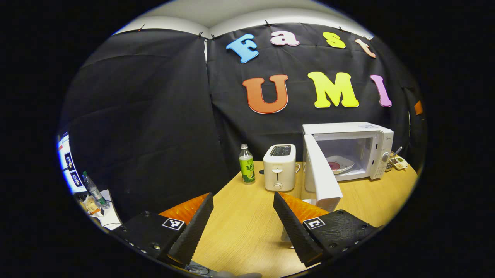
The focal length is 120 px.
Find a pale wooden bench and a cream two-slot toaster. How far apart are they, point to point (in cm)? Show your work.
Pale wooden bench: at (247, 227), depth ≈ 26.7 cm
Cream two-slot toaster: at (279, 166), depth ≈ 40.4 cm
Gap in the image plane ≈ 21.0 cm
Depth gap = 40.4 - 26.7 = 13.7 cm
Distance = sqrt(gap in the image plane^2 + depth gap^2) = sqrt(21.0^2 + 13.7^2) = 25.1 cm
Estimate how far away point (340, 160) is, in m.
0.46
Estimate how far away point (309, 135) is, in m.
0.38
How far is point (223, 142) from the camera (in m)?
0.86
